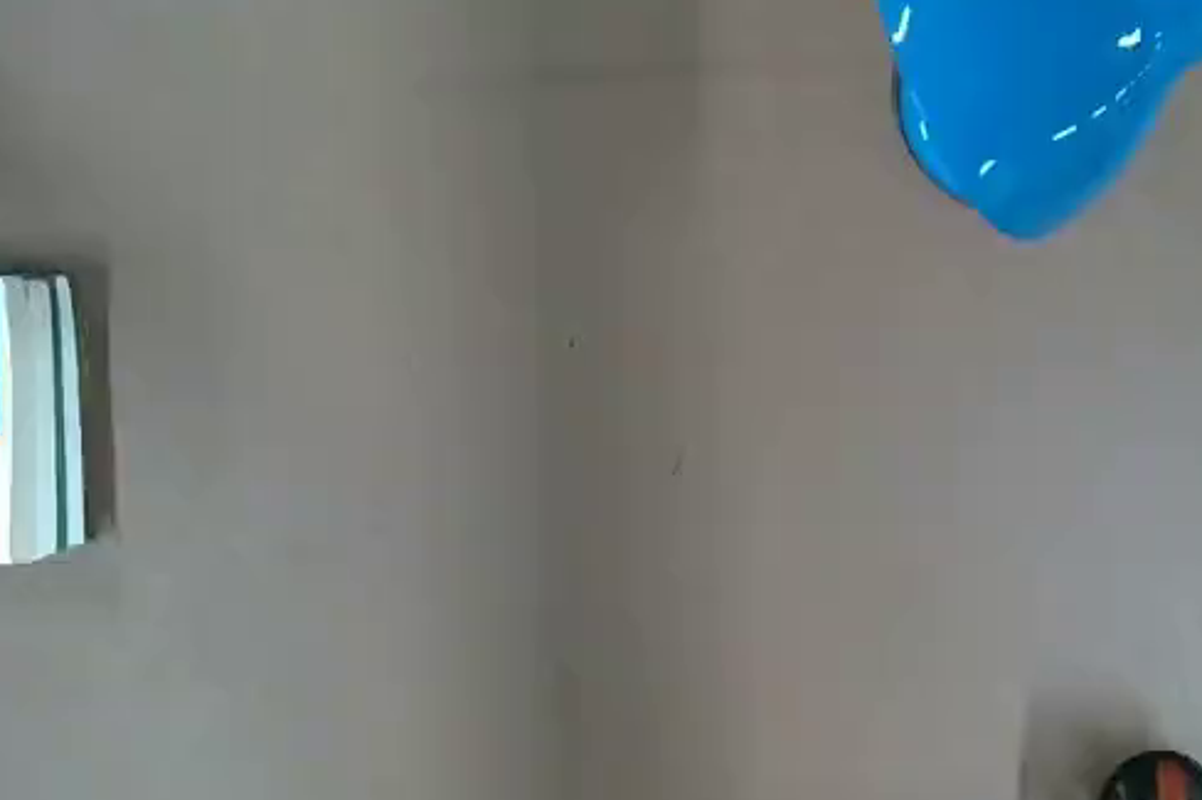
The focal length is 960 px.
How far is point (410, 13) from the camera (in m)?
0.571
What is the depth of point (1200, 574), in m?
0.600
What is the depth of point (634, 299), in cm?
58.7
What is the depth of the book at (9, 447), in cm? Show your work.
True size ≈ 16.7 cm
Opposite edges: (9, 276), (9, 562)
Apparent size = 562 - 276 = 286 px
Depth = focal length * true size / apparent size = 960 * 16.7 / 286 = 56.1 cm
